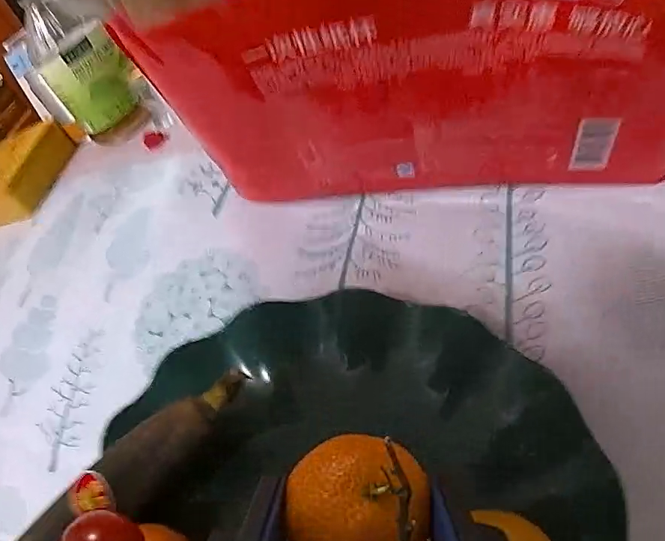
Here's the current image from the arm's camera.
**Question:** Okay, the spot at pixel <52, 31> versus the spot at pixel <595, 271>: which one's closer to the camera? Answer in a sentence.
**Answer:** That's the spot at pixel <595, 271>.

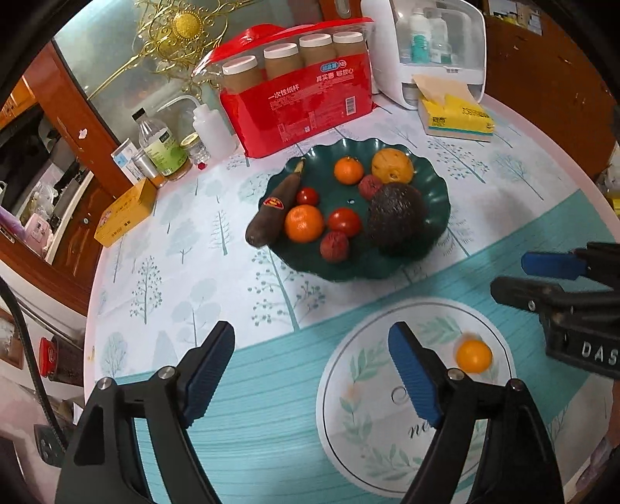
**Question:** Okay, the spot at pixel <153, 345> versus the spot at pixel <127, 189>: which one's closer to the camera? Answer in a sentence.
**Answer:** That's the spot at pixel <153, 345>.

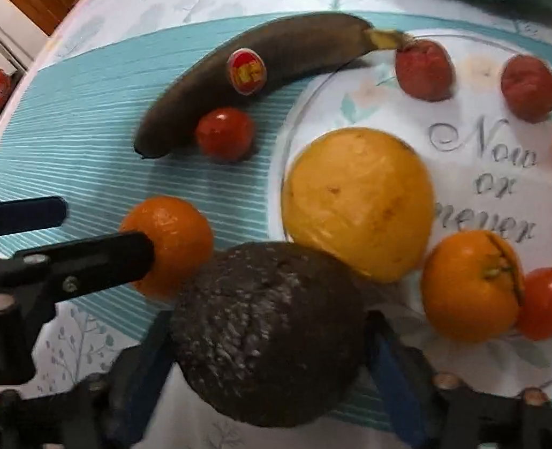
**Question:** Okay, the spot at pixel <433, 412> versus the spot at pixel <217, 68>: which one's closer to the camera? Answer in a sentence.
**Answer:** That's the spot at pixel <433, 412>.

